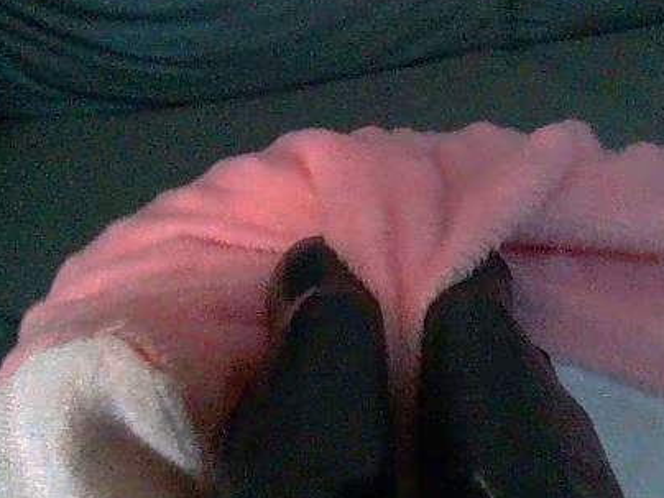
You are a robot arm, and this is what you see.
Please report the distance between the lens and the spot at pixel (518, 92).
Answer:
547 millimetres
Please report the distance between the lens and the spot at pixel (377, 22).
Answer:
565 millimetres
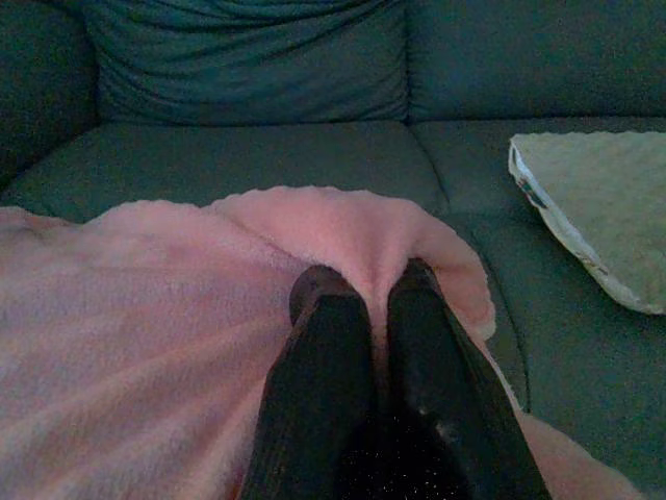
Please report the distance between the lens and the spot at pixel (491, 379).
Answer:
63 millimetres
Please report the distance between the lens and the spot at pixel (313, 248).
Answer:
95 millimetres
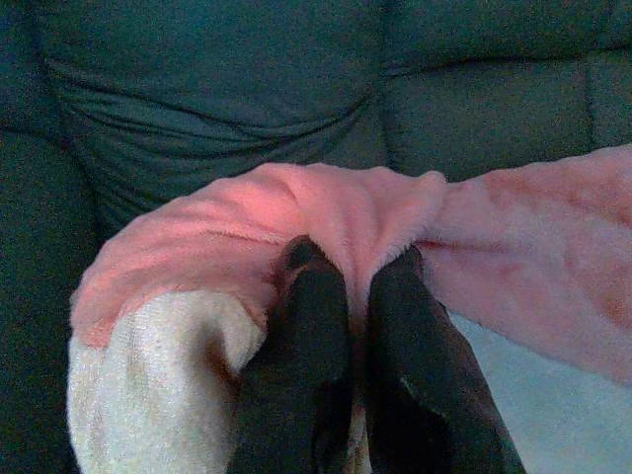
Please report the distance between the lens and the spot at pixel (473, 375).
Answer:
61 millimetres
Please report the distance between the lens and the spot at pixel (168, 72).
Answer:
491 millimetres
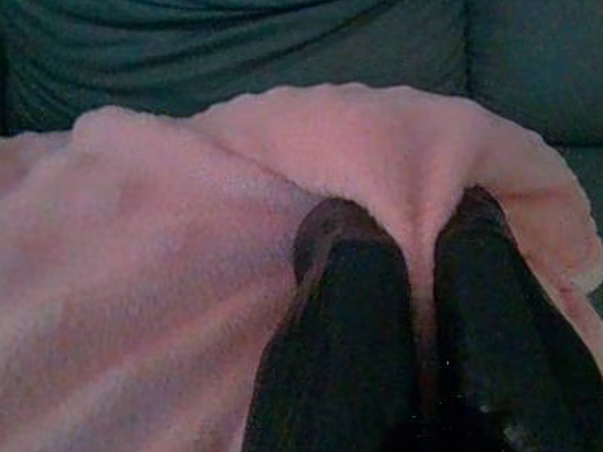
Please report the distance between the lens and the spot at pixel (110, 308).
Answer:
97 millimetres
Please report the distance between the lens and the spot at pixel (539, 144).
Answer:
123 millimetres
